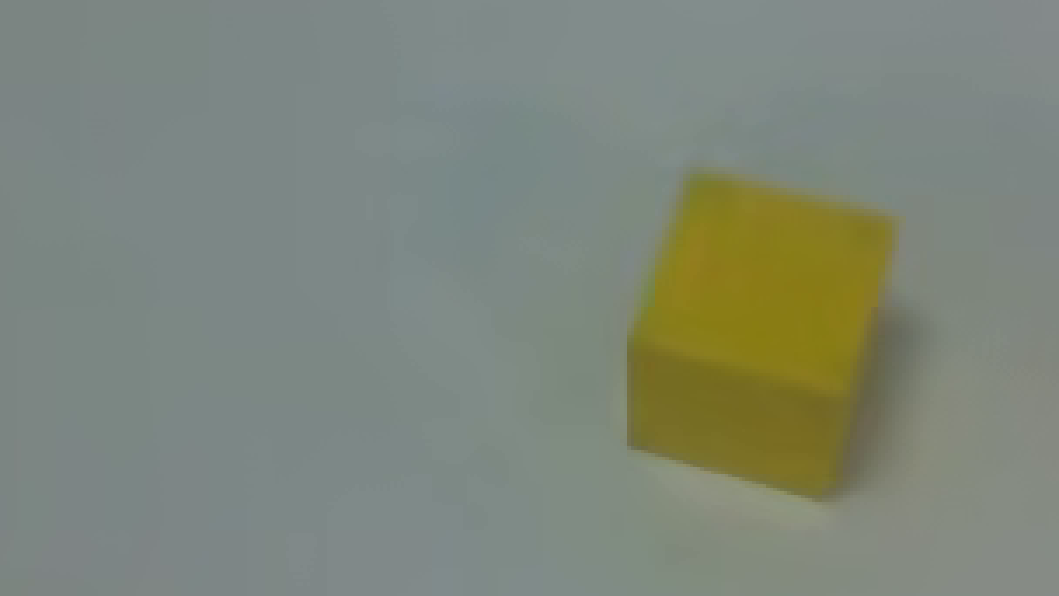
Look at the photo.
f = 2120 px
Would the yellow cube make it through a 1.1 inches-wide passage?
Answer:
no
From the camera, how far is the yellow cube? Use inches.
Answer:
approx. 14.6 inches
